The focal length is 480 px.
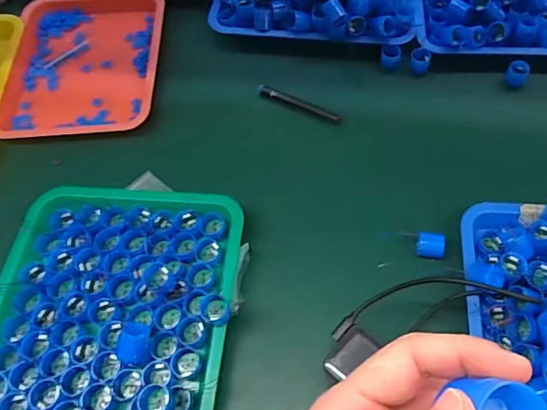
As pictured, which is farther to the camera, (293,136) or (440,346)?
(293,136)

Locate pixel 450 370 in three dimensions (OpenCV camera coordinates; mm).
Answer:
(65, 61, 176)

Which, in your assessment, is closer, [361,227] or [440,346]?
[440,346]

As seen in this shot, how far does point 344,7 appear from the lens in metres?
0.692

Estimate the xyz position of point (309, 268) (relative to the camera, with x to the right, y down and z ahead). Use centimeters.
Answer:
(5.8, 9.9, 76.9)

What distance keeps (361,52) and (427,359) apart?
1.974 ft

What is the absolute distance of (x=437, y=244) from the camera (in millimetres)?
558

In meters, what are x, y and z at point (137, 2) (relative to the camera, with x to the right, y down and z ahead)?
(-0.220, -0.333, 0.813)

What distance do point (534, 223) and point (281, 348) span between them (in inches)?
16.28

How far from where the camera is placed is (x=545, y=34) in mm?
663

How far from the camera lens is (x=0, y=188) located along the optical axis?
27.40 inches

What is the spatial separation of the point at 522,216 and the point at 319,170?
312mm

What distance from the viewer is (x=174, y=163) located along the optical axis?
732 millimetres

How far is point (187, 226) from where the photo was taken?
61.4cm

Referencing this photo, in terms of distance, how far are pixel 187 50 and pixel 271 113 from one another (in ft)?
0.528

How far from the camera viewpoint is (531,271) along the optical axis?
1.643ft

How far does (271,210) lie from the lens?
0.764 m

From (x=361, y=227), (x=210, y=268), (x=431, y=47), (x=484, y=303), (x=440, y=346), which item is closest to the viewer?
(x=440, y=346)

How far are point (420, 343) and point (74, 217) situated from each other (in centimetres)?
54.0

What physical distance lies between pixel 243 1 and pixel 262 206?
31.7 cm

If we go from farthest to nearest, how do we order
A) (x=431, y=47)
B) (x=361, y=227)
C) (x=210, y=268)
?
(x=361, y=227)
(x=431, y=47)
(x=210, y=268)

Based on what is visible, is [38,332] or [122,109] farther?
[122,109]

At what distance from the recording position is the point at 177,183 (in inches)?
29.04
